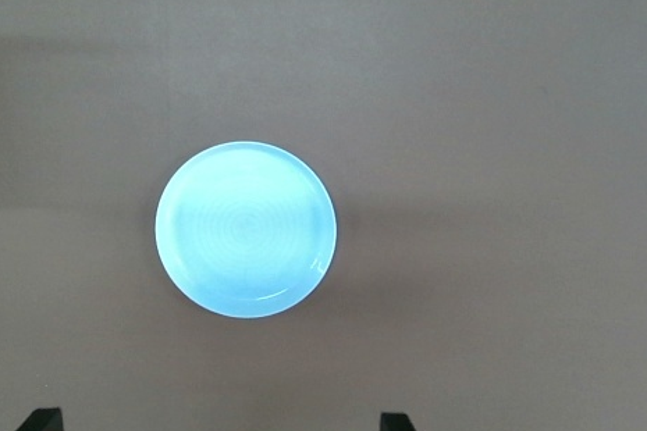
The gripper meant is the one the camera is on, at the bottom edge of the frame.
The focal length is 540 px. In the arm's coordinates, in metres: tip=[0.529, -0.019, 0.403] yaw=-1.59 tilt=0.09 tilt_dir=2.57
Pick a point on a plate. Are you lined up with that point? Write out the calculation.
Plate: at (245, 228)
Going straight down, the gripper lands at: (266, 212)
Offset right in the picture ≈ -0.022 m
Offset up in the picture ≈ -0.016 m
Picture right, in the arm's axes = (cos(yaw), sin(yaw)) = (cos(-1.59), sin(-1.59)) = (-0.019, -1.000)
Picture up, in the arm's axes = (-sin(yaw), cos(yaw)) = (1.000, -0.019)
Move = offset right · picture right + offset up · picture up = -0.022 · (-0.019, -1.000) + (-0.016) · (1.000, -0.019) = (-0.016, 0.022) m
Goal = tip + move = (0.529, -0.019) + (-0.016, 0.022) = (0.513, 0.003) m
Distance to move = √((-0.016)² + 0.022²) = 0.027 m
Lined up (within 0.02 m)? 0.027 ≥ 0.02, so no
